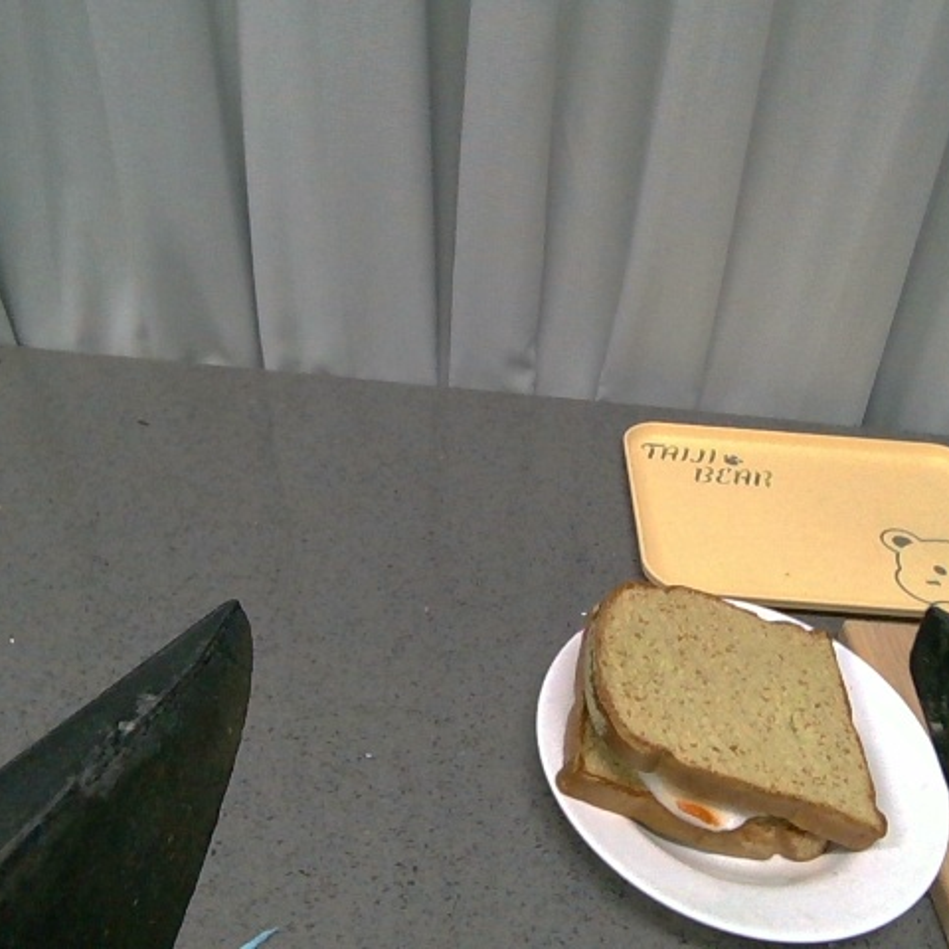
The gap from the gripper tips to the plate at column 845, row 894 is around 0.316 metres.
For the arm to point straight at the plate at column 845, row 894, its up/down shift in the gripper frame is 0.255 metres down.
